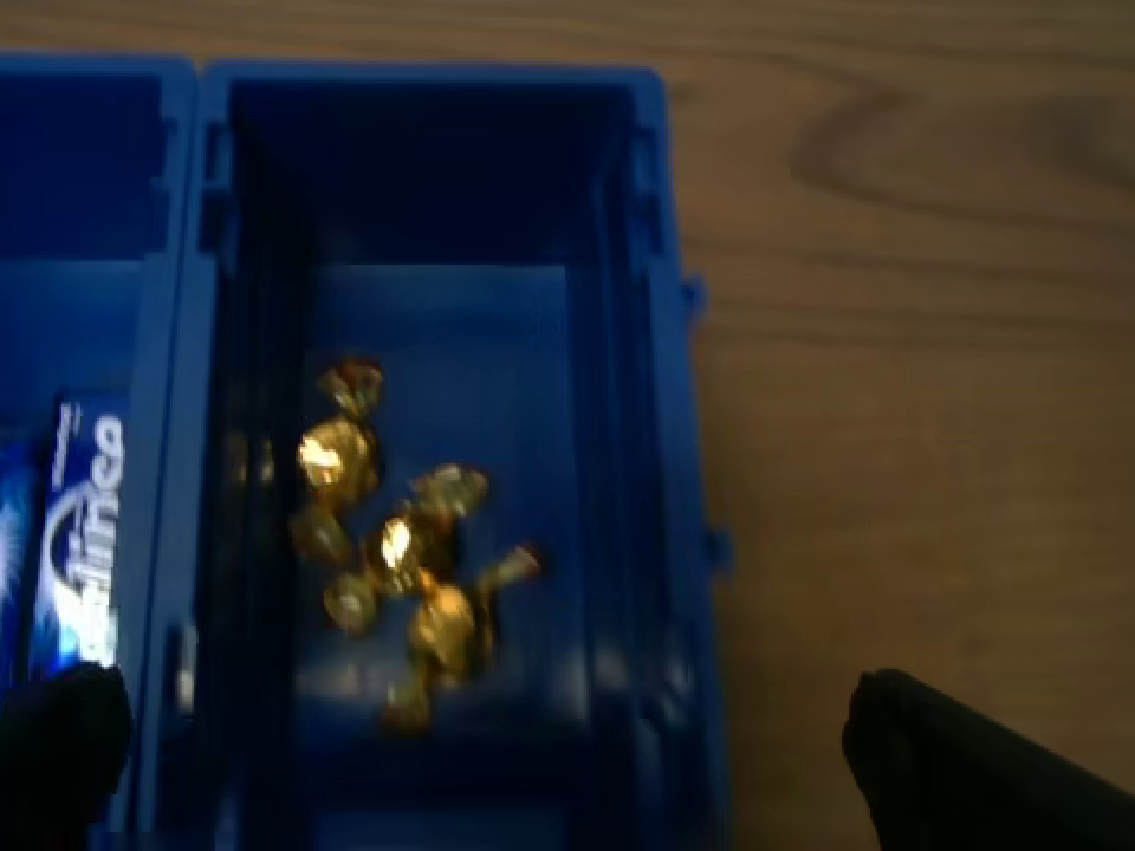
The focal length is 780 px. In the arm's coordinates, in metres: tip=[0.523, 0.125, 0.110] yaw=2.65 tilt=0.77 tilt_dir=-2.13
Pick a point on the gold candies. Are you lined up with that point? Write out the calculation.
Gold candies: at (393, 568)
Going straight down, the gripper lands at: (468, 659)
Offset right in the image ≈ -0.021 m
Offset up in the image ≈ 0.023 m
Image right, in the arm's axes = (cos(yaw), sin(yaw)) = (cos(2.65), sin(2.65)) = (-0.882, 0.472)
Image up, in the arm's axes = (-sin(yaw), cos(yaw)) = (-0.472, -0.882)
Move = offset right × image right + offset up × image up = -0.021 × (-0.882, 0.472) + 0.023 × (-0.472, -0.882) = (0.008, -0.030) m
Target = tip + move = (0.523, 0.125) + (0.008, -0.030) = (0.531, 0.095) m
Length of the move = √(0.008² + (-0.030)²) = 0.031 m
Lined up (within 0.02 m)? 0.031 ≥ 0.02, so no
